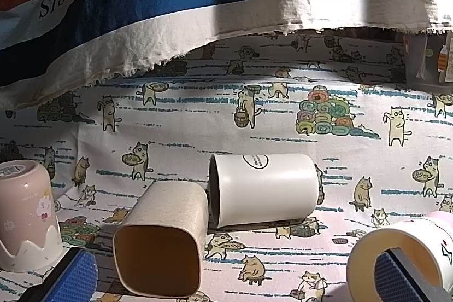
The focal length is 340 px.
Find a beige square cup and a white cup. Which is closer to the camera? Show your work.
Beige square cup: at (159, 241), depth ≈ 24.1 cm
White cup: at (253, 187), depth ≈ 34.1 cm
Compare the depths: 24.1 < 34.1
Closer to the camera: beige square cup
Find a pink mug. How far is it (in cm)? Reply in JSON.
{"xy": [10, 202], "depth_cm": 24.6}
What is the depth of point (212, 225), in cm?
36.8
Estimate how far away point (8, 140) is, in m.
0.47
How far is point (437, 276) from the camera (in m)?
0.17
